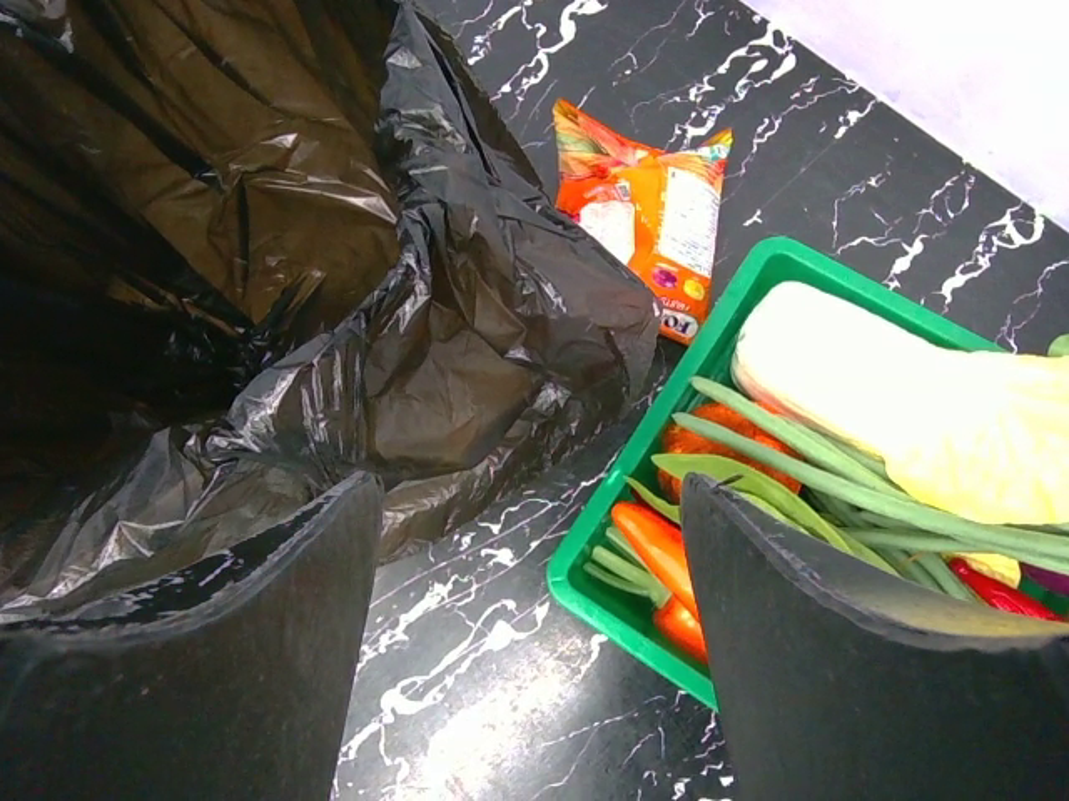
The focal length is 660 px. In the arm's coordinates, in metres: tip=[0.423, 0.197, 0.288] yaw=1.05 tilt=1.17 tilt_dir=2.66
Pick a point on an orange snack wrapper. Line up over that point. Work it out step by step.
Orange snack wrapper: pixel (647, 201)
Spot straight below the gripper: (577, 560)
Offset right in the picture ~ 0.049 m
Offset up in the picture ~ 0.217 m
Picture right, in the arm's axes = (cos(yaw), sin(yaw)) = (cos(1.05), sin(1.05)) = (0.498, 0.867)
Picture up, in the arm's axes = (-sin(yaw), cos(yaw)) = (-0.867, 0.498)
Move = offset right * picture right + offset up * picture up = 0.049 * (0.498, 0.867) + 0.217 * (-0.867, 0.498) = (-0.164, 0.151) m
Goal = tip + move = (0.423, 0.197) + (-0.164, 0.151) = (0.259, 0.348) m
Length of the move = sqrt((-0.164)**2 + 0.151**2) = 0.223 m
Already lined up (within 0.02 m)? 0.223 >= 0.02, so no
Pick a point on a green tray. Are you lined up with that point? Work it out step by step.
Green tray: pixel (777, 259)
Spot straight below the gripper: (577, 560)
Offset right in the picture ~ 0.122 m
Offset up in the picture ~ 0.169 m
Picture right, in the arm's axes = (cos(yaw), sin(yaw)) = (cos(1.05), sin(1.05)) = (0.498, 0.867)
Picture up, in the arm's axes = (-sin(yaw), cos(yaw)) = (-0.867, 0.498)
Move = offset right * picture right + offset up * picture up = 0.122 * (0.498, 0.867) + 0.169 * (-0.867, 0.498) = (-0.086, 0.190) m
Goal = tip + move = (0.423, 0.197) + (-0.086, 0.190) = (0.337, 0.387) m
Length of the move = sqrt((-0.086)**2 + 0.190**2) = 0.209 m
Lined up (within 0.02 m)? 0.209 >= 0.02, so no
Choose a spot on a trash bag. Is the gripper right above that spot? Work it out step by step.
Trash bag: pixel (291, 267)
Spot straight below the gripper: (577, 560)
Offset right in the picture ~ -0.180 m
Offset up in the picture ~ 0.186 m
Picture right, in the arm's axes = (cos(yaw), sin(yaw)) = (cos(1.05), sin(1.05)) = (0.498, 0.867)
Picture up, in the arm's axes = (-sin(yaw), cos(yaw)) = (-0.867, 0.498)
Move = offset right * picture right + offset up * picture up = -0.180 * (0.498, 0.867) + 0.186 * (-0.867, 0.498) = (-0.251, -0.063) m
Goal = tip + move = (0.423, 0.197) + (-0.251, -0.063) = (0.172, 0.134) m
Length of the move = sqrt((-0.251)**2 + (-0.063)**2) = 0.259 m
Lined up (within 0.02 m)? 0.259 >= 0.02, so no
